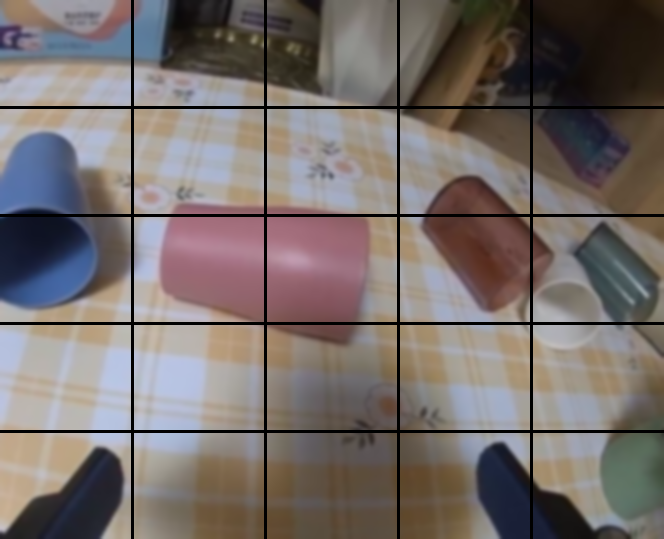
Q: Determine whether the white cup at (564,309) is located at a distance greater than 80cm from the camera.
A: No.
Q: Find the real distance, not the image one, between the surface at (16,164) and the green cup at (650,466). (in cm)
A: Roughly 44.9cm.
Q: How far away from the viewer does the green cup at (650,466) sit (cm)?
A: Roughly 22.2cm.
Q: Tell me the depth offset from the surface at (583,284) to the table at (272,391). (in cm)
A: Roughly -6.9cm.
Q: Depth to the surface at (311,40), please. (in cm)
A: Roughly 66.0cm.
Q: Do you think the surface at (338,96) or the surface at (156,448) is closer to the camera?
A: The surface at (156,448).
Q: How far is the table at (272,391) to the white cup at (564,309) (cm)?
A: Roughly 24.4cm.
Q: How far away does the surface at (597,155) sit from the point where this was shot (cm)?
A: Roughly 65.8cm.
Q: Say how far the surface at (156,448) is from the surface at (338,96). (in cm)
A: Roughly 46.2cm.
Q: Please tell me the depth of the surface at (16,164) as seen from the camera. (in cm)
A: Roughly 20.1cm.
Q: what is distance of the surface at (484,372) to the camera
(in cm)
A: Roughly 28.7cm.
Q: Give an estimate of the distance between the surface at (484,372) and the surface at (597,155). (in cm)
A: Roughly 59.1cm.
